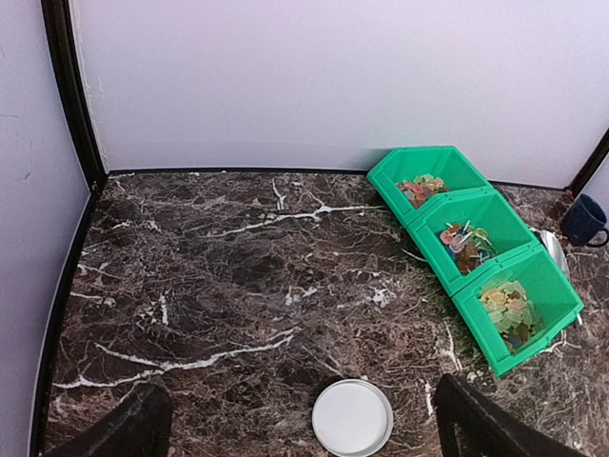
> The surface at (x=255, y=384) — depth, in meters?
0.311 meters
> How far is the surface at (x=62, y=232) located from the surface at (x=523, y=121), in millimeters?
858 millimeters
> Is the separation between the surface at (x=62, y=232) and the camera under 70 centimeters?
Yes
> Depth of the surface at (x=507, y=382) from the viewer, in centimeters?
33.3 centimeters
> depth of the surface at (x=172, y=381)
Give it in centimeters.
29.8 centimeters
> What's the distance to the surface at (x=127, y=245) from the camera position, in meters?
0.401 meters
